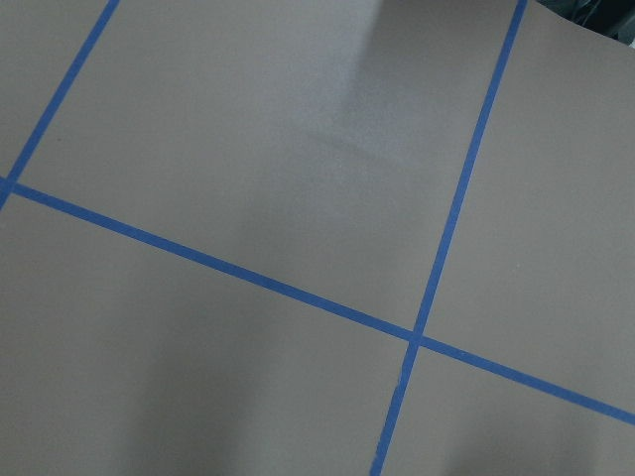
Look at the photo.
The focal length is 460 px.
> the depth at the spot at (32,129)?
436 mm
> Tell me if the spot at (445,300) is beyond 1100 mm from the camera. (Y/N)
N
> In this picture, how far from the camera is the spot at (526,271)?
458 mm
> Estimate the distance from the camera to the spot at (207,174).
444 mm
